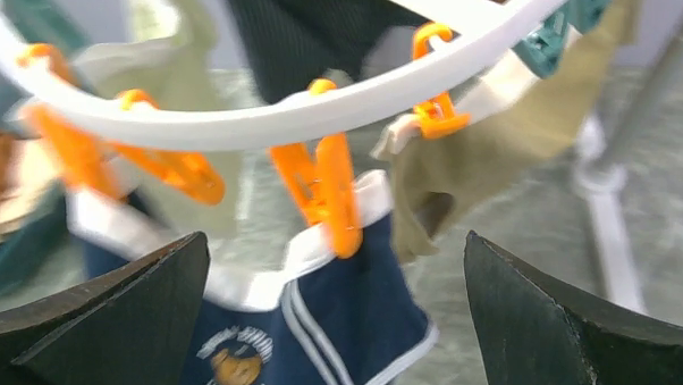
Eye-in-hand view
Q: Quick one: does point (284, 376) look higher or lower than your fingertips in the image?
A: In the image, point (284, 376) appears lower than the fingertips.
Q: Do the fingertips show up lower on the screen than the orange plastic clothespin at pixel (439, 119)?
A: Yes.
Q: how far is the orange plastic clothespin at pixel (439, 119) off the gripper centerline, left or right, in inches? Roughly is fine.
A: Something like 2 inches to the right.
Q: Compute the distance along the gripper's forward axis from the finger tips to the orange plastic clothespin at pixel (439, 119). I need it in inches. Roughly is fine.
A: The orange plastic clothespin at pixel (439, 119): 3 inches.
